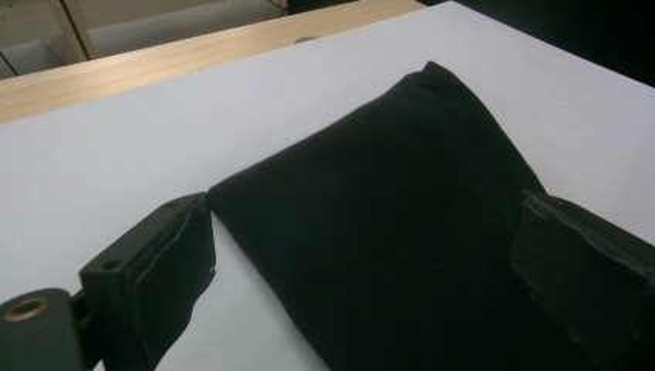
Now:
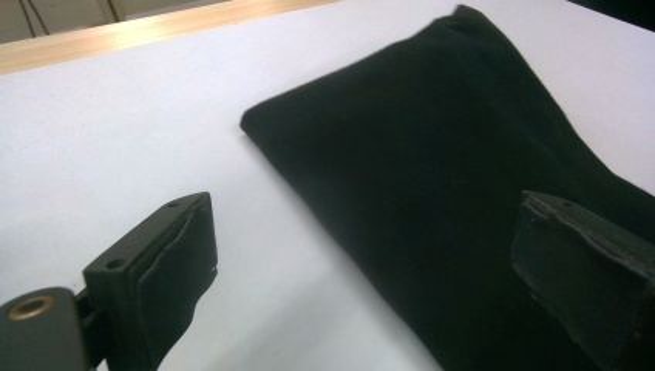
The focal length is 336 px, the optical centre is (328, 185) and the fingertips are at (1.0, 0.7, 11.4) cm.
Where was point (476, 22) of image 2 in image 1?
[444, 79]
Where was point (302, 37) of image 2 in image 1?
[271, 86]
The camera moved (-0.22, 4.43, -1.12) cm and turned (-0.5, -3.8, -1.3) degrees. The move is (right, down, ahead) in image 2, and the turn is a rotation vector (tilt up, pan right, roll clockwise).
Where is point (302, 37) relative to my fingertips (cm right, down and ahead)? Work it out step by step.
Match in image 1: (271, 86)
Lens distortion: small
With the camera's turn undone = (271, 86) rotated by (0.5, 3.8, 1.3) degrees = (296, 83)
Shift in y = 83 - 37 = 46 px
Pixels from centre = 83 - 185 = -102 px
Depth = (focal length * move down - pixels from centre * move ahead) / shift = (336 * 4.43 - (-102) * (-1.12)) / 46 = (1488.48 - 114.24) / 46 = 1374.24 / 46 = 29.9 cm
Right of the camera = (x - centre x) * depth / focal length = (302 - 328) * 29.9 / 336 = -2.3 cm
Down from the camera = (y - centre y) * depth / focal length = (37 - 185) * 29.9 / 336 = -13.2 cm
Offset = (right, down, depth) - fingertips = (-2.3, -13.2, 29.9) - (1.0, 0.7, 11.4) = (-3.3, -13.9, 18.5) cm
Between the fingers? no
